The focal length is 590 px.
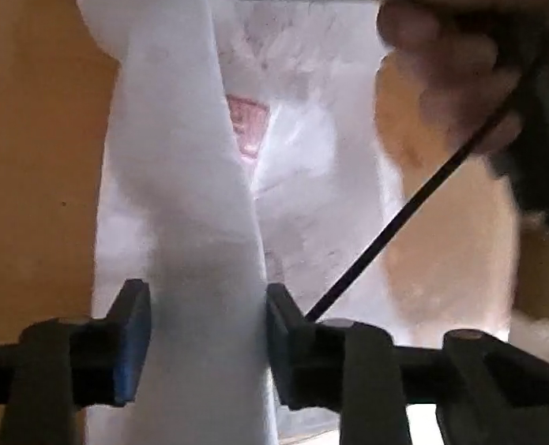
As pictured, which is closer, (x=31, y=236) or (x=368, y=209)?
(x=31, y=236)

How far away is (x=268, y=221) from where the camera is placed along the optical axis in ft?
0.999

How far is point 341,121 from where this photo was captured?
36.8cm

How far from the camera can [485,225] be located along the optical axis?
1.837 feet

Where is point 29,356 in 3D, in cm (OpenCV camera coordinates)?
(-3.8, 2.2, 8.6)

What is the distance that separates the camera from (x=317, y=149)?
345 millimetres

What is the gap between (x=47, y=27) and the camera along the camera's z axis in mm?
234

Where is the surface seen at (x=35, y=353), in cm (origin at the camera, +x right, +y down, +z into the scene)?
(-3.7, 2.2, 8.7)

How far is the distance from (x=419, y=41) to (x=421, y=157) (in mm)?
255

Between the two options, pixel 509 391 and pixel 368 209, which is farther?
pixel 368 209

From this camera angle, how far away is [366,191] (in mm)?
379

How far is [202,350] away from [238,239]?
0.102 feet

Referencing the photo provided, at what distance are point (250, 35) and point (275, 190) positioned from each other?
0.088 m

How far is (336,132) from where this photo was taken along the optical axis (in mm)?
362

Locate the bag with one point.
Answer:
(177, 112)

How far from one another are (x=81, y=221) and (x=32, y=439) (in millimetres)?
181

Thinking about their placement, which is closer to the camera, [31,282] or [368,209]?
[31,282]

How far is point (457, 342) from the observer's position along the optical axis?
95mm
